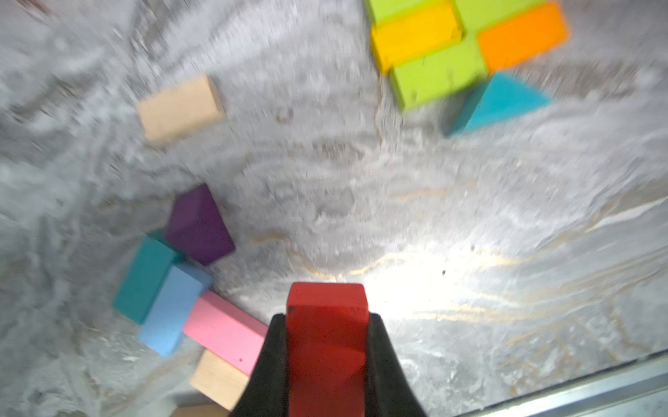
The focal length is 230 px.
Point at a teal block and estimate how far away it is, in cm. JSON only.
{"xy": [502, 99], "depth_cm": 15.0}
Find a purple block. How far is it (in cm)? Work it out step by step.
Position in the image: (196, 232)
Edge pixels: (179, 196), (209, 263)
Span in the image = √((209 - 179)² + (263 - 196)²) = 73 px
Actual span ≈ 5.5 cm
Distance = focal length × actual span / span in the image = 230 × 5.5 / 73 = 17.3 cm
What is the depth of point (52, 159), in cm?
19.9
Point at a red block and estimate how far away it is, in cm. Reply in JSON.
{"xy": [328, 309], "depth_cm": 8.0}
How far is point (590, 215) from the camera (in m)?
0.175
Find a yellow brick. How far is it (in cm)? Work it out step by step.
Position in the image: (425, 31)
Edge pixels: (373, 52), (456, 18)
Span in the image = √((456 - 373)² + (52 - 18)²) = 90 px
Actual span ≈ 6.3 cm
Distance = focal length × actual span / span in the image = 230 × 6.3 / 90 = 16.1 cm
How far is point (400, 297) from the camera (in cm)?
18.3
